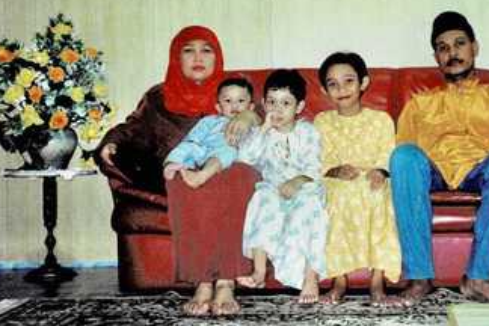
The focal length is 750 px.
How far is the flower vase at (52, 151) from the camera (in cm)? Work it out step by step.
Opposite edges: (26, 148), (77, 148)
Actual size ≈ 23.7 cm
Size in pixels = 77 − 26 = 51 px
Depth = focal length × actual size / size in pixels = 750 × 23.7 / 51 = 348.5 cm
